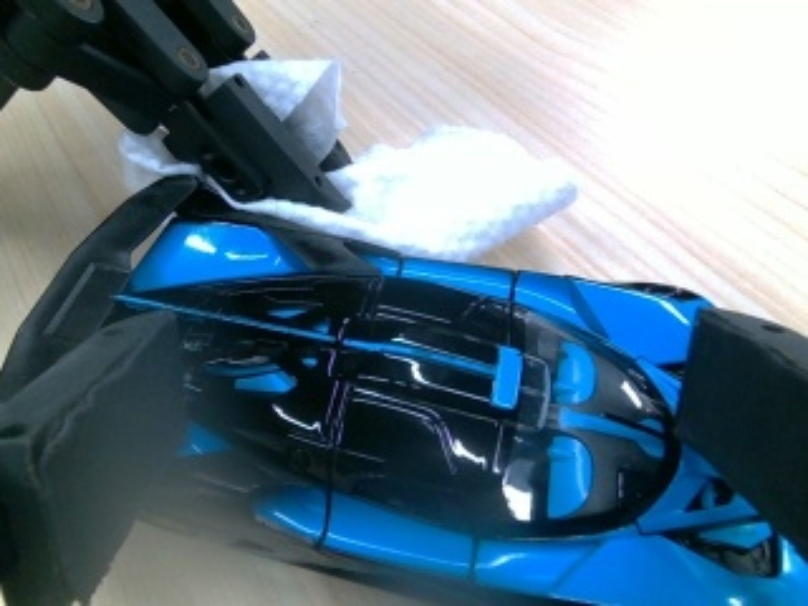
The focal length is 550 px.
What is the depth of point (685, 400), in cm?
8.6
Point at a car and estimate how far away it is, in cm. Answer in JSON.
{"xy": [430, 405], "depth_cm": 8.8}
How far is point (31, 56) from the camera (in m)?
0.093
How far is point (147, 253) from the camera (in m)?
0.114
